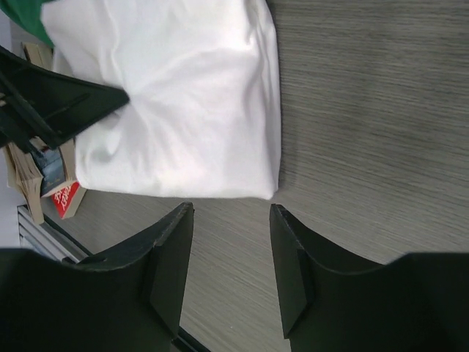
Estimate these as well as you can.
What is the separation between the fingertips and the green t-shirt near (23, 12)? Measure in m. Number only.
0.447
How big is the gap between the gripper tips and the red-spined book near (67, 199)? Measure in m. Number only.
0.416
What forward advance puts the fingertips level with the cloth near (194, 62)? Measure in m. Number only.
0.147
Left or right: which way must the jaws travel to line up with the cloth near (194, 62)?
left
